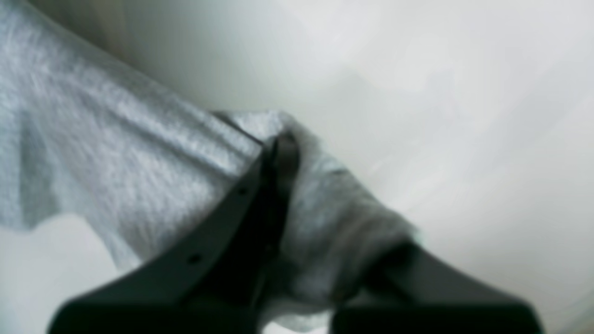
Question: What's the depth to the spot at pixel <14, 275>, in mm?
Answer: 346 millimetres

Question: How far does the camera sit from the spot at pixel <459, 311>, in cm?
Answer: 3.8 centimetres

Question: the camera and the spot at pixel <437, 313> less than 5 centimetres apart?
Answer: yes

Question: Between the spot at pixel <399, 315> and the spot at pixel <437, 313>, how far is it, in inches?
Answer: 0.2 inches

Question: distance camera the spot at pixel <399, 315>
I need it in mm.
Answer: 38 millimetres

